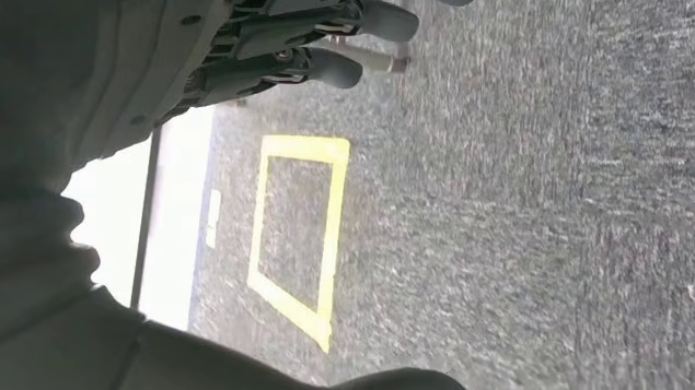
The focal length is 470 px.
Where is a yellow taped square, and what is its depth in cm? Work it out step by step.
Location: (301, 148)
Edges: (288, 318), (306, 137)
Span in pixels = √((306 − 288)² + (318 − 137)²) = 182 px
Actual span ≈ 45.8 cm
Distance = focal length × actual span ÷ span in pixels = 470 × 45.8 ÷ 182 = 118.3 cm
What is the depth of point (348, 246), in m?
1.003
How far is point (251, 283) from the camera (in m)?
1.369
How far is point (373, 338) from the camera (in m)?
0.908
